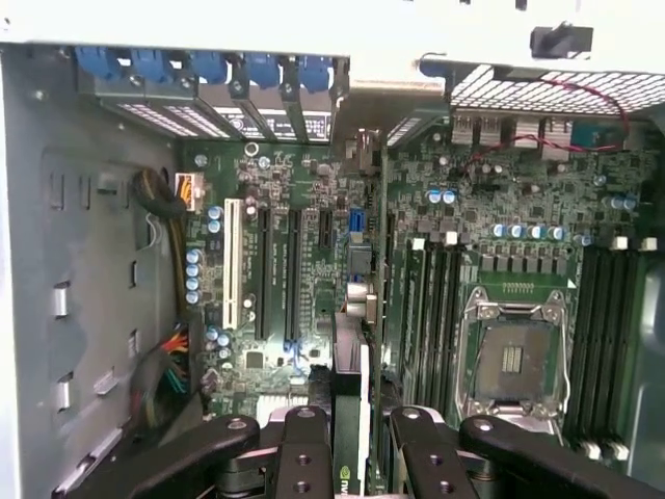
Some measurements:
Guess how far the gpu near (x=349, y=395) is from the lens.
The gpu near (x=349, y=395) sits 12.5 centimetres from the camera.
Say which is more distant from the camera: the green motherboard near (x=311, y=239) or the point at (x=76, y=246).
Between the green motherboard near (x=311, y=239) and the point at (x=76, y=246), the object deeper in the scene is the green motherboard near (x=311, y=239).
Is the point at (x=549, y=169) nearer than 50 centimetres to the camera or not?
yes
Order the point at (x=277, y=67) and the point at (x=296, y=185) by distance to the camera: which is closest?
Between the point at (x=277, y=67) and the point at (x=296, y=185), the one that comes first in depth is the point at (x=277, y=67).
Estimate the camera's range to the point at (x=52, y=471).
From the lens, the point at (x=52, y=471) is about 15.9 centimetres away.
